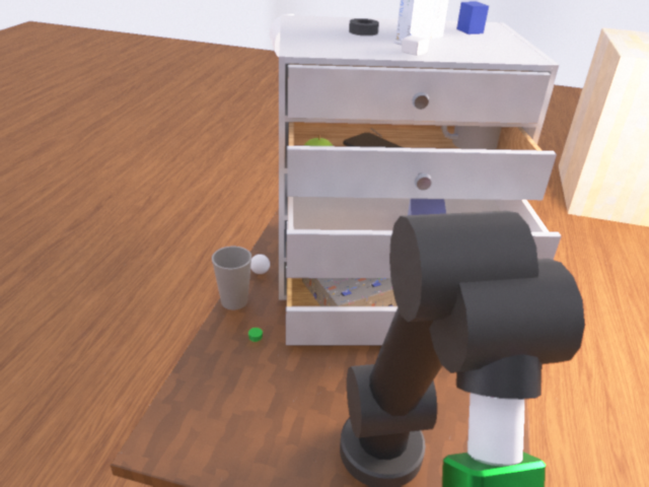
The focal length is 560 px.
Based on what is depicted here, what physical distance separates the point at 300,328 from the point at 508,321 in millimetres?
592

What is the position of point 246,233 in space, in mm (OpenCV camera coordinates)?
(-397, -49, 2857)

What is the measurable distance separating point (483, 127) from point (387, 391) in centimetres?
57.8

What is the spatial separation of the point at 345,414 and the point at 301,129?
22.22 inches

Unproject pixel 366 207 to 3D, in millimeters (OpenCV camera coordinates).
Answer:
(82, -70, 1088)

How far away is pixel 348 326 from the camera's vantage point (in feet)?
3.37

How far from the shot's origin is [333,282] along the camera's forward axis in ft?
3.66

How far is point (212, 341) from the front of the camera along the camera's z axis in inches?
41.81

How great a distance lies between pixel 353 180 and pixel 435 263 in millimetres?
444

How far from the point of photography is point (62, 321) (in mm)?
2269

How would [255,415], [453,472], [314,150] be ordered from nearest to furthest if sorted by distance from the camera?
1. [453,472]
2. [314,150]
3. [255,415]

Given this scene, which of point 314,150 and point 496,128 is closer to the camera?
point 314,150

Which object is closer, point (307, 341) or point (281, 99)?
point (281, 99)

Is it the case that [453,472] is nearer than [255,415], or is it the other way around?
[453,472]

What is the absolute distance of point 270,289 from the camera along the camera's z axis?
119.8cm

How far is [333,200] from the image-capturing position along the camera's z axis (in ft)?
3.62

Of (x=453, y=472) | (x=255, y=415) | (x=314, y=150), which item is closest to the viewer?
(x=453, y=472)

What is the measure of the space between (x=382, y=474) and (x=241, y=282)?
1.508 ft

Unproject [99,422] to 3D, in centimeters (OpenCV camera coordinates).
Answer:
(-75.4, 60.1, 187.5)

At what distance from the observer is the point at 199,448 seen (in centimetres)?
86.8

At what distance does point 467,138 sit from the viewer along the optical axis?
107.7 cm

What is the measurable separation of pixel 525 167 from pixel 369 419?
473 millimetres

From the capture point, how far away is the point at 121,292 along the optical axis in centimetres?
243.1
